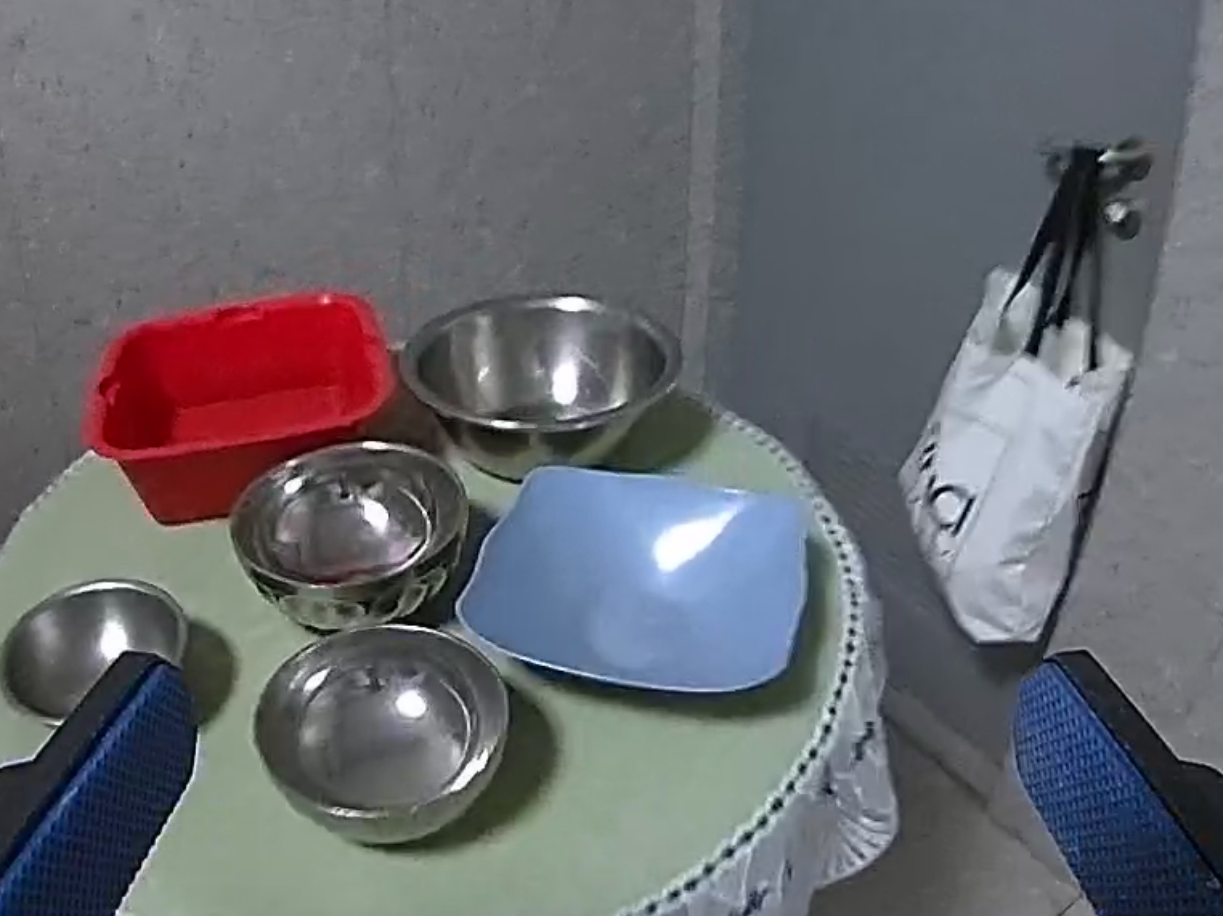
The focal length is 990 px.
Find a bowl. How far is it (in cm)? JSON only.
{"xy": [382, 725], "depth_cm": 46.8}
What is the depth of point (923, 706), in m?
1.640
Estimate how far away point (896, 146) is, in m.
1.395
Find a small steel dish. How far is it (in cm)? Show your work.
Position in the image: (347, 538)
Endpoints: (234, 554), (465, 516)
Size in pixels = sqrt((465 - 234)**2 + (554 - 516)**2) = 234 px
True size ~ 14.3 cm
Distance = focal length * true size / size in pixels = 990 * 14.3 / 234 = 60.5 cm
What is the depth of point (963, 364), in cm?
121.2
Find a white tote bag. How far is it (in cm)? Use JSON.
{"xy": [999, 472], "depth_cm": 116.0}
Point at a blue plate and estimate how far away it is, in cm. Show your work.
Position in the image: (623, 581)
Endpoints: (479, 554), (802, 606)
Size in pixels = sqrt((802 - 479)**2 + (606 - 554)**2) = 327 px
True size ~ 19.1 cm
Distance = focal length * true size / size in pixels = 990 * 19.1 / 327 = 57.8 cm
